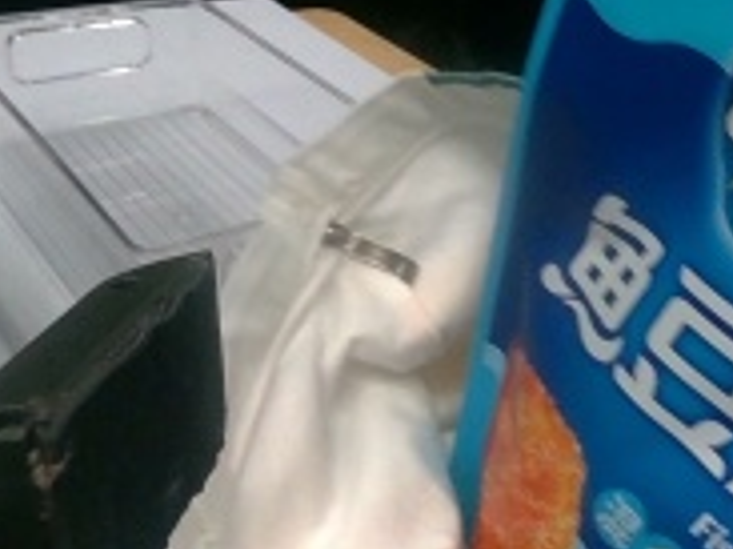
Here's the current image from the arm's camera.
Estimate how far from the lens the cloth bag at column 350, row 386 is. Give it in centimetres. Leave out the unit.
32.0
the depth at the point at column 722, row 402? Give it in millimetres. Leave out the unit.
189
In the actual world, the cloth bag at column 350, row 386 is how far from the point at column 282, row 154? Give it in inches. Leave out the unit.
11.1
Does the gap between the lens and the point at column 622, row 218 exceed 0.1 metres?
Yes
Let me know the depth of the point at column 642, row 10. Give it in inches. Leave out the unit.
8.2
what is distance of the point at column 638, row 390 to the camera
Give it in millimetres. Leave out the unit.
209
